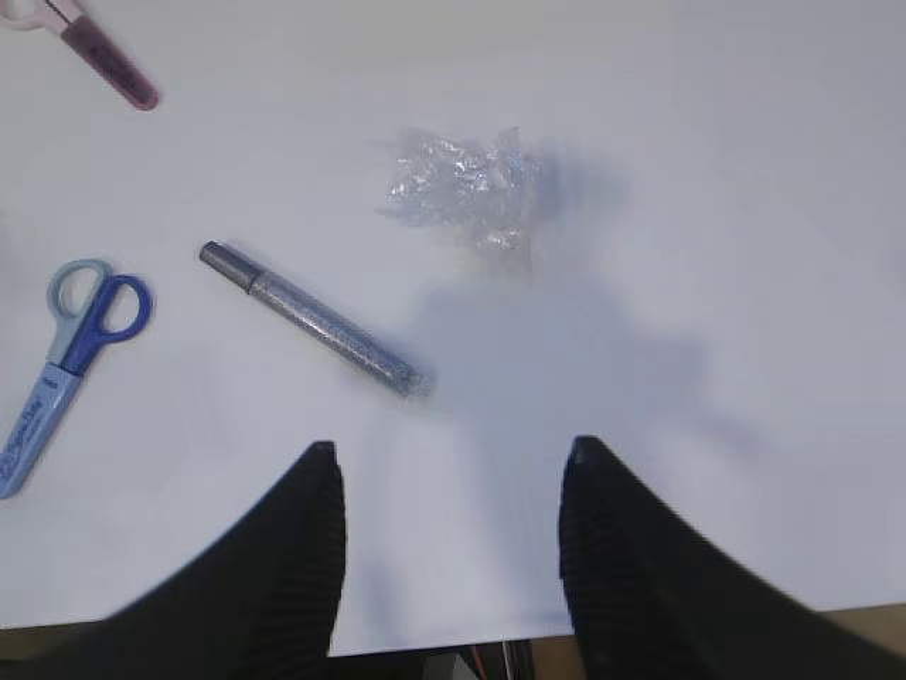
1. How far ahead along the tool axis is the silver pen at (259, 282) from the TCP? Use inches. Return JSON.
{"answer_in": 8.6}
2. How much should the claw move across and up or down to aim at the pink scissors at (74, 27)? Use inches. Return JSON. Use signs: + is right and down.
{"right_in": -7.8, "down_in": -2.3}
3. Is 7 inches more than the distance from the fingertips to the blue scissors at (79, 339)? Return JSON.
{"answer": false}
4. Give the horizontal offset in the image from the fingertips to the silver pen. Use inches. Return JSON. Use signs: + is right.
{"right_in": -3.5}
